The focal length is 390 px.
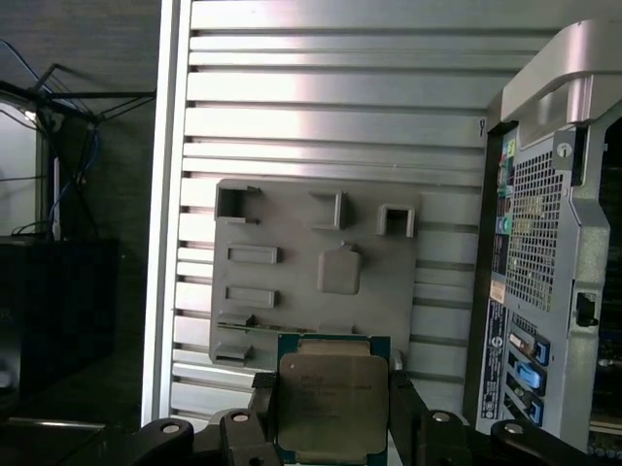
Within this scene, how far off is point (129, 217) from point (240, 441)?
1418mm

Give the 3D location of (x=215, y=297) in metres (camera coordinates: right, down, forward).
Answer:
(-0.105, 0.068, 0.432)

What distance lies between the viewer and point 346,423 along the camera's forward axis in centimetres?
15.0

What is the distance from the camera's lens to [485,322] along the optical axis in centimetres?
38.0

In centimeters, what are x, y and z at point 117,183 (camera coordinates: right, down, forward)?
(-68.6, -19.3, 137.2)

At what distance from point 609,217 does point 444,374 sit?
0.218 meters

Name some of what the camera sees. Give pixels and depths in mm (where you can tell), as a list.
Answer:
- grey fixture (316, 277)
- cpu (330, 400): 150 mm

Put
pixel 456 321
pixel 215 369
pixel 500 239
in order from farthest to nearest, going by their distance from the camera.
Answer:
pixel 215 369
pixel 456 321
pixel 500 239

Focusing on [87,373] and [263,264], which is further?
[87,373]

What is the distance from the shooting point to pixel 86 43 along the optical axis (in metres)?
1.396

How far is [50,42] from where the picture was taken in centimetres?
141.8

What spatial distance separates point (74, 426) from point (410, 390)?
1586mm

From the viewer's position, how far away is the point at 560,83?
0.237m

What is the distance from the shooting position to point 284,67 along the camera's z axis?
16.48 inches

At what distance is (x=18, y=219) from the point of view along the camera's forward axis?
1281 millimetres

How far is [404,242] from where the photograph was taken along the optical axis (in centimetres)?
40.0

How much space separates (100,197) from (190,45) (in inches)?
44.60

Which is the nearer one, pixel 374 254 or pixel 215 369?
pixel 374 254
